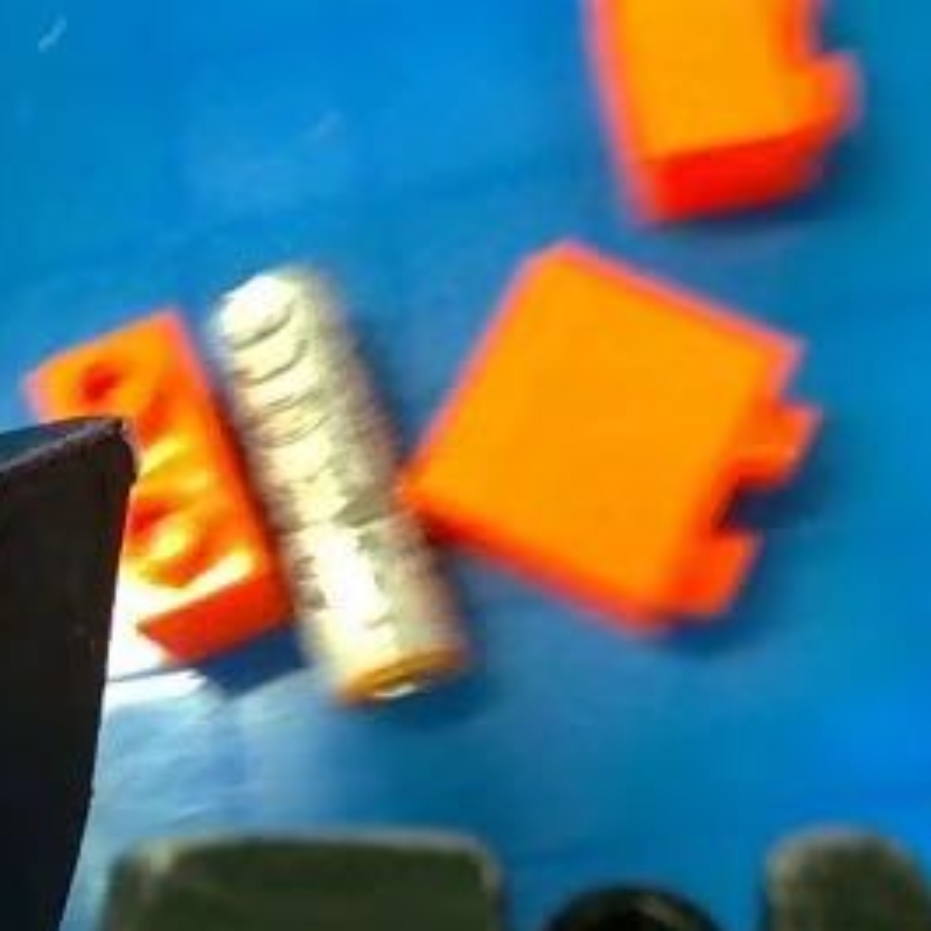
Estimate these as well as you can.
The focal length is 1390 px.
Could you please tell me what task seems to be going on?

The gripper seems to be getting ready to pick up something from the blue surface.

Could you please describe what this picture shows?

A silvery cylinder that looks like a battery lies among three orange plastic blocks on a blue surface, with dark gripper parts at the edges of the view.

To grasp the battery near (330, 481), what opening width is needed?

16mm

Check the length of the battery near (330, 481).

51mm

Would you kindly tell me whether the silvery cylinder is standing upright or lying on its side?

It is lying on its side.

